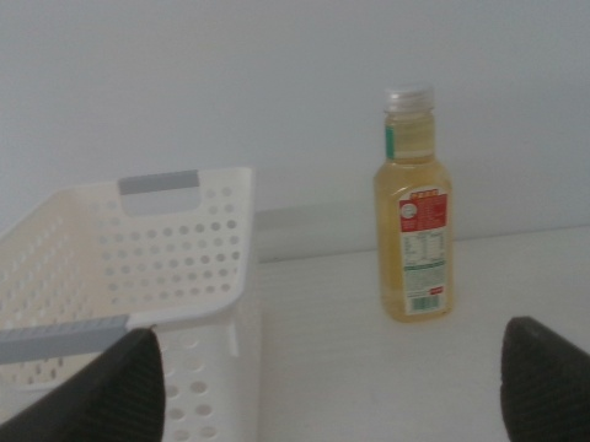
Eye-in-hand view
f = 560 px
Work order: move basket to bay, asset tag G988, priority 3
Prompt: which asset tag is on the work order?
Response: G988

Prompt: depth from camera for the yellow-liquid bottle at (x=416, y=210)
Response: Roughly 0.441 m

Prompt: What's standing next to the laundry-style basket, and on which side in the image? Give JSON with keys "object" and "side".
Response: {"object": "bottle", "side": "right"}

Prompt: Between the surface at (x=150, y=128) and the surface at (x=393, y=172), what's closest to the camera?
Response: The surface at (x=393, y=172)

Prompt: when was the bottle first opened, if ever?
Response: Can't tell from the photo when, or whether, it was opened.

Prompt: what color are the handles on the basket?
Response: Grey

Prompt: Please report the distance between the lens and the surface at (x=121, y=356).
Response: Roughly 0.100 m

